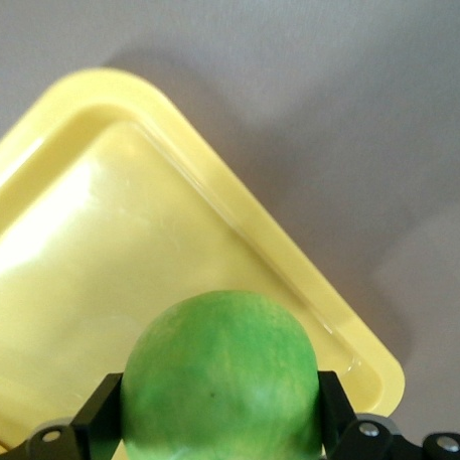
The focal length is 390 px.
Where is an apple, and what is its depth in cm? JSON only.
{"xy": [220, 377], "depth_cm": 12.2}
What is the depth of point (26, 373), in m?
0.25
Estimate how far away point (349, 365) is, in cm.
25.6
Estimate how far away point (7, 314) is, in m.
0.23
